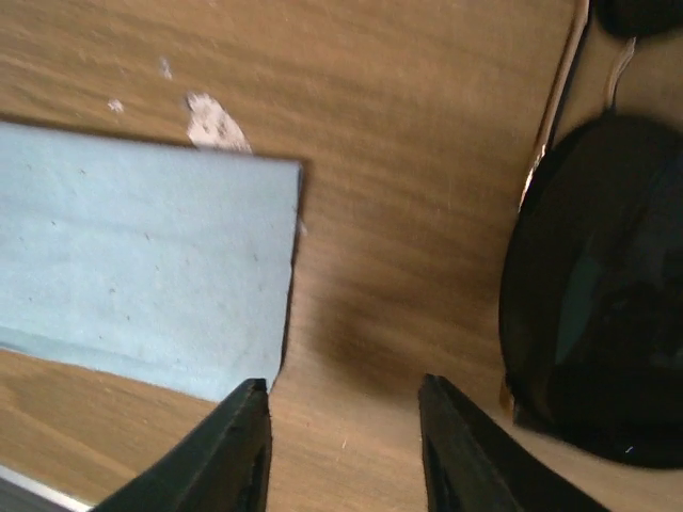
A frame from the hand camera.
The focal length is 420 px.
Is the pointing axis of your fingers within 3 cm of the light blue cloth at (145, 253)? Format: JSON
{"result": false}

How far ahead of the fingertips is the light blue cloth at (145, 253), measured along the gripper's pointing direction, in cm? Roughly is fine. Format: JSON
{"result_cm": 4}

